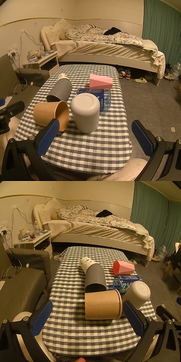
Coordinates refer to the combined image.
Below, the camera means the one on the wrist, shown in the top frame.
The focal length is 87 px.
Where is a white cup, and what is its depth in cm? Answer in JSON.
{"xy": [86, 112], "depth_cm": 17.6}
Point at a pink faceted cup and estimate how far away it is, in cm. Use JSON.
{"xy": [101, 83], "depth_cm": 34.8}
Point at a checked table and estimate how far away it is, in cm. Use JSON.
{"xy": [90, 149], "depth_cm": 19.8}
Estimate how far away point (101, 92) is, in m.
0.267
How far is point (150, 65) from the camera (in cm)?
111.6
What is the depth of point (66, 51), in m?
1.249
